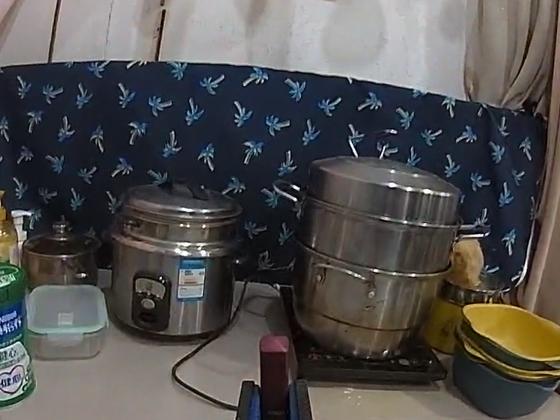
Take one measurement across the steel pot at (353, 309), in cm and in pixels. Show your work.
Physical span ≈ 23.9 cm
Edges: (293, 293), (425, 317)
Span in pixels = √((425 − 293)² + (317 − 293)²) = 134 px
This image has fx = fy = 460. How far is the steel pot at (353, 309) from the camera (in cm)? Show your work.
Distance = focal length × physical span / span in pixels = 460 × 23.9 / 134 = 82.0 cm
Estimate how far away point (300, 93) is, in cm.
96.7
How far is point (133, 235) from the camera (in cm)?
78.0
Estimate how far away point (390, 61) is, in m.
1.072
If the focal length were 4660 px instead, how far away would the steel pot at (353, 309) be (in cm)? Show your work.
Distance = focal length × physical span / span in pixels = 4660 × 23.9 / 134 = 831.1 cm
